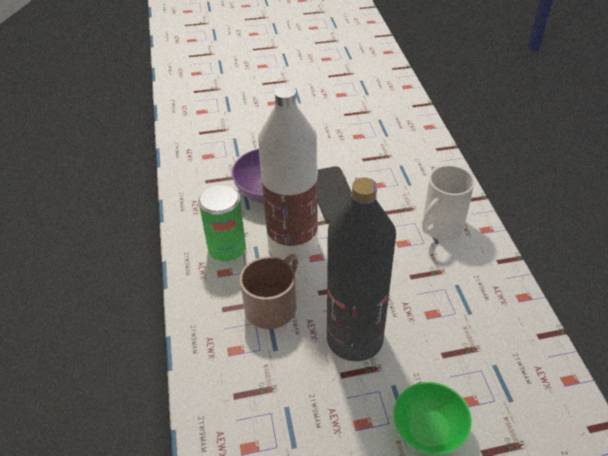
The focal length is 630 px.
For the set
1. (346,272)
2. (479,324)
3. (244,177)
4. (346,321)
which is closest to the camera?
(346,272)

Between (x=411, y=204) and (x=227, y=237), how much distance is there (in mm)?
355

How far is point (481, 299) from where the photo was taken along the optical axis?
1004mm

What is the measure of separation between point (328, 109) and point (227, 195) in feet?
1.50

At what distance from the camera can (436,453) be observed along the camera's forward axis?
79.1cm

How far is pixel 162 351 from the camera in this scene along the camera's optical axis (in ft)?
6.65

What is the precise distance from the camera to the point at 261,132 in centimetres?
92.0

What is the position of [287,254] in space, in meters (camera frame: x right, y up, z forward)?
(-0.028, -0.045, 1.057)

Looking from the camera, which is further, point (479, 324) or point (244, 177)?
point (244, 177)

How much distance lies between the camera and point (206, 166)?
125.0 cm

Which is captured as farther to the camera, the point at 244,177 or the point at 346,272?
the point at 244,177

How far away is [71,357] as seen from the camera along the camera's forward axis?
6.630 feet

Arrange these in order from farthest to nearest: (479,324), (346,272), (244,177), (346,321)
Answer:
(244,177) > (479,324) > (346,321) > (346,272)

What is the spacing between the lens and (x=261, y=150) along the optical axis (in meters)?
0.93

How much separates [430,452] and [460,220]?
1.379ft

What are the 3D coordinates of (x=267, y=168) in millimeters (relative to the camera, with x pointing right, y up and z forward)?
(-54, 88, 937)

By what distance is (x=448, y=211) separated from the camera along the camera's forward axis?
104.6 cm

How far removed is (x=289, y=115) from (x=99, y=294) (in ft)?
5.01

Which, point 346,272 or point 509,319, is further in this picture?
point 509,319

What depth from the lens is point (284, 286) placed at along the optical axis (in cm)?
101.5

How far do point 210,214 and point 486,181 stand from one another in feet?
5.97

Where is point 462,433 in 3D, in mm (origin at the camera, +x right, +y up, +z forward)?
(210, -273, 822)

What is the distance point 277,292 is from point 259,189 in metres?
0.25
